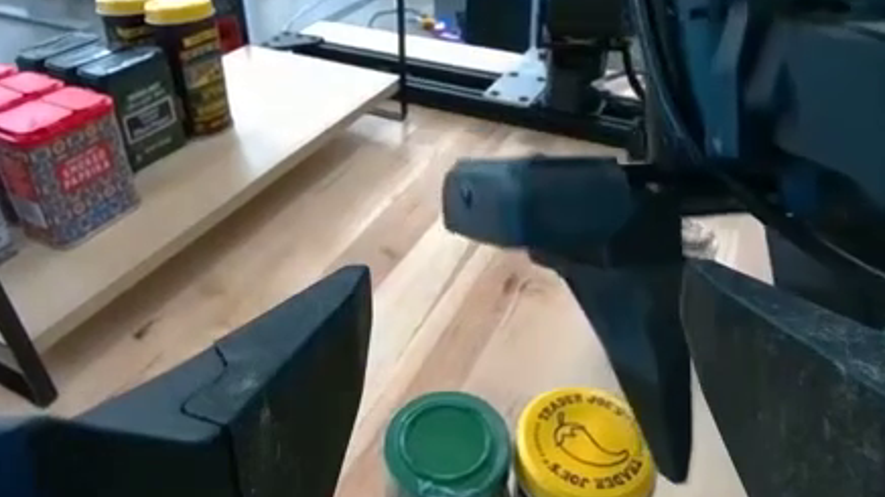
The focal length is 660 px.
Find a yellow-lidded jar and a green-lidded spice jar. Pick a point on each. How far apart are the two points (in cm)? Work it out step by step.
Yellow-lidded jar: at (583, 463), depth ≈ 21.9 cm
Green-lidded spice jar: at (447, 433), depth ≈ 22.8 cm
Difference across the image ≈ 4.6 cm
Depth difference = 22.8 - 21.9 = 0.9 cm
Distance = √(difference across the image² + depth difference²) = √(4.6² + 0.9²) = 4.7 cm
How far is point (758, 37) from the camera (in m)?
0.165
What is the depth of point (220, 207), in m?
0.462
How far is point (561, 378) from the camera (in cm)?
38.8
